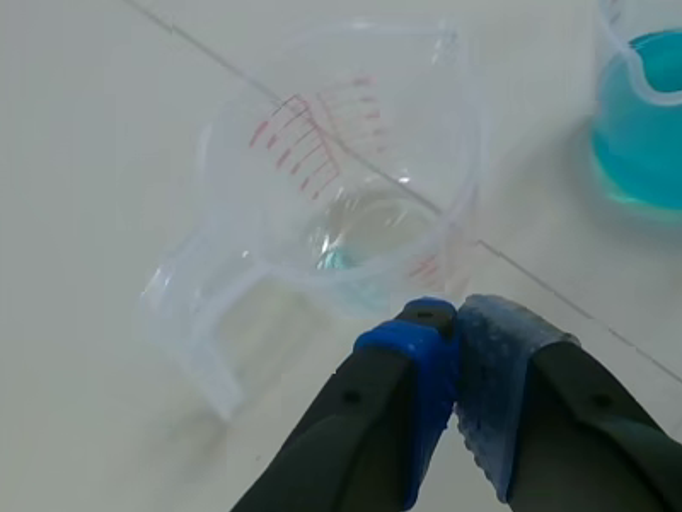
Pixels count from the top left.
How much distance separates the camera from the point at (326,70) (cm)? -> Approx. 24.3 cm
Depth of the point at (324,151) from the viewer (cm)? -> Approx. 27.8 cm
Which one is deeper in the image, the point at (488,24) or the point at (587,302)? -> The point at (488,24)
